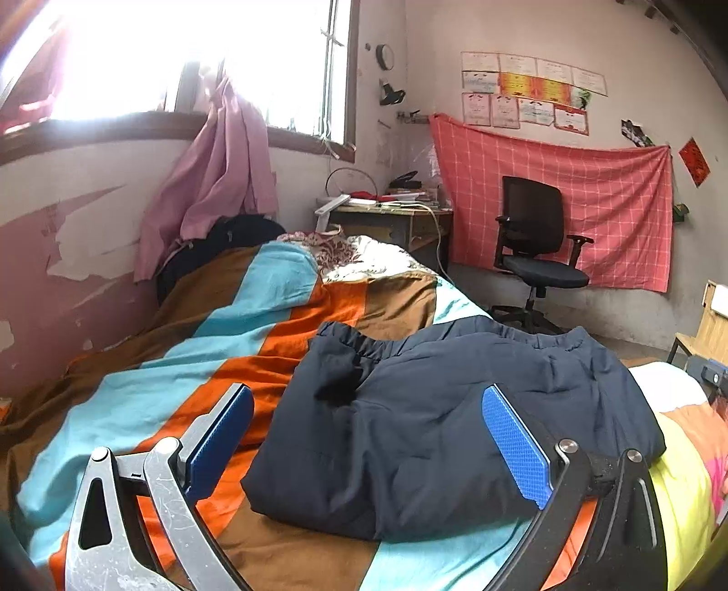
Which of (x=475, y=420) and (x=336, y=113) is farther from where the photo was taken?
(x=336, y=113)

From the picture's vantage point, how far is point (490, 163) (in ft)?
4.99

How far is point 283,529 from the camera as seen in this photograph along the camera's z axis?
203mm

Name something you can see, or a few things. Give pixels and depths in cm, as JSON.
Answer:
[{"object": "striped bed", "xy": [237, 328], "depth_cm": 44.1}]

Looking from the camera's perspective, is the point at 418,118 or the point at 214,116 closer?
the point at 214,116

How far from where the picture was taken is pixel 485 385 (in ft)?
0.86

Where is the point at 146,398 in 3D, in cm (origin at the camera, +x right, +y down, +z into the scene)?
(-28.0, 11.9, 26.1)

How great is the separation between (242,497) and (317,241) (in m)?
0.71

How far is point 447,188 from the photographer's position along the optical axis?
169.6 centimetres

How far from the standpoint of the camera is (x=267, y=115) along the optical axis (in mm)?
819

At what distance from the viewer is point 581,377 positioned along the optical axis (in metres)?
0.27

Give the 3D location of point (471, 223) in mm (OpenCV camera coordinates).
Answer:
(713, -548, 1716)

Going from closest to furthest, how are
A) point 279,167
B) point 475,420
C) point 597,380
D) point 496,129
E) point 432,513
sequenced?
1. point 432,513
2. point 475,420
3. point 597,380
4. point 279,167
5. point 496,129

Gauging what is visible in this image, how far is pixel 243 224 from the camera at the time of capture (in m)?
0.66

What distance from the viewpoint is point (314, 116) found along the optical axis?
1.04 m

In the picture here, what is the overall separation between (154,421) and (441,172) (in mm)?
1921

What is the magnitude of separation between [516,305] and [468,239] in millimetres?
592

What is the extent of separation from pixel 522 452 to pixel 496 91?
7.181 feet
